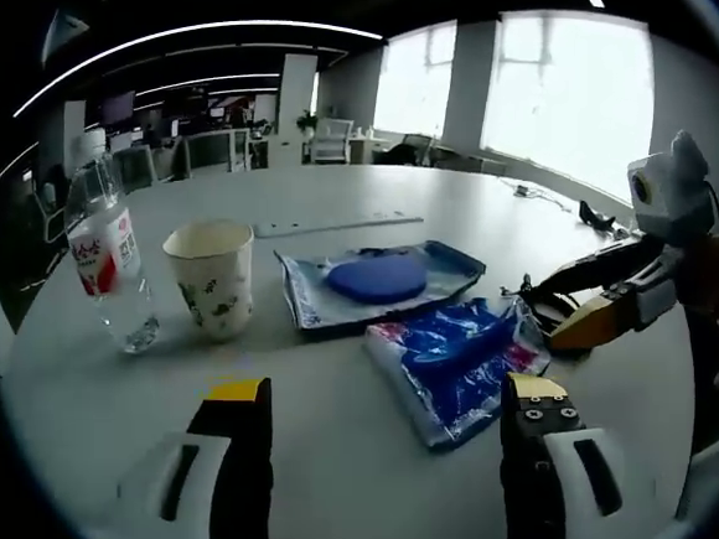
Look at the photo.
Between the paper cup at 212,276 and the white desk at 327,459, the one closer to the camera is the white desk.
The estimated depth of the point at 272,103 from the camera is 4.785 m.
The z-distance from the camera to the crinkled blue wrapper at 458,363 is 0.162 m.
The camera is separated from the point at 163,228 by 0.367 m.
The distance from the camera to the point at 246,200 is 0.503 m.
Between the point at 391,92 and the point at 424,456, the one that comes first in depth is the point at 424,456.
Of the point at 430,123 and the point at 573,155, the one in front from the camera's view is the point at 573,155.
In the real scene, the paper cup at 212,276 and the point at 573,155 are separated by 2.488 m, point to point.
